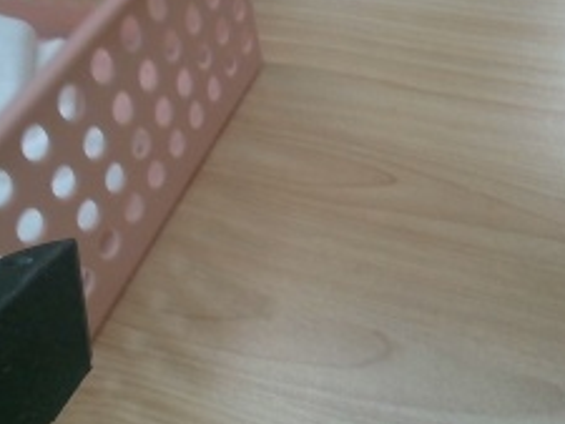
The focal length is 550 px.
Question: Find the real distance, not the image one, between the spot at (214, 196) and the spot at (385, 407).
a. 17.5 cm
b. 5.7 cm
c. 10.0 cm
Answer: c

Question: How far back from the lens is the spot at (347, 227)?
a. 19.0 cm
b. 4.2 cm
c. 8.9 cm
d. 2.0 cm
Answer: a

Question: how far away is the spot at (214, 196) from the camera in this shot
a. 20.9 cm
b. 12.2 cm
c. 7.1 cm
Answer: a

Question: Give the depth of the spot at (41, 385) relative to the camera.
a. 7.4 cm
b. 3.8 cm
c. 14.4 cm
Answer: a

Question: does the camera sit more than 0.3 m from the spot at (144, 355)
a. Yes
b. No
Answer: b

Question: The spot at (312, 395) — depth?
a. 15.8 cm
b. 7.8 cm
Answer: a

